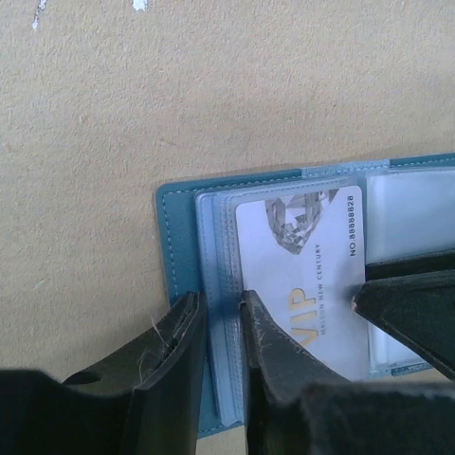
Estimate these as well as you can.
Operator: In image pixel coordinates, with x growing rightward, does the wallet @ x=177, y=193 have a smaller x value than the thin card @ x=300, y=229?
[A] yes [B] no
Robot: A
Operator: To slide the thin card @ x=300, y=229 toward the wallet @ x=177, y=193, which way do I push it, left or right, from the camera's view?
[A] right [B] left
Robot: B
